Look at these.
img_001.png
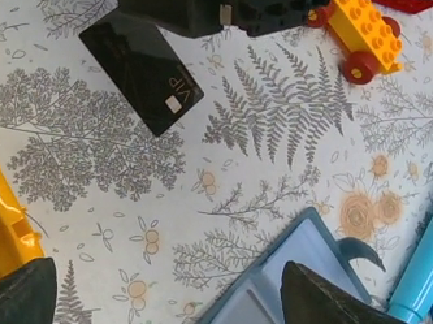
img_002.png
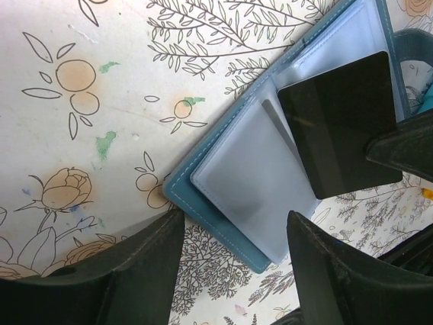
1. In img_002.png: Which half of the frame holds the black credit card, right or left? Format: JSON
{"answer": "right"}
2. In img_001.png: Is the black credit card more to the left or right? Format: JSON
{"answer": "left"}
